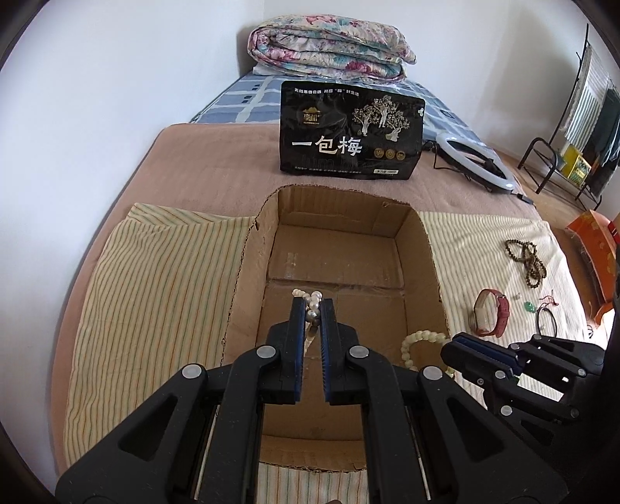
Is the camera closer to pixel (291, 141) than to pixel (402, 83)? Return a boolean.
True
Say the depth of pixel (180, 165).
It's roughly 370 mm from the lens.
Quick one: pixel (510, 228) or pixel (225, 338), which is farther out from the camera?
That would be pixel (510, 228).
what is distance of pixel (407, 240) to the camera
Pixel (407, 240) sits about 266 mm away.
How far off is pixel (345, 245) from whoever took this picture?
It's about 288 mm away.
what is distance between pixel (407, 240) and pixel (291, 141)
The distance is about 217 mm.
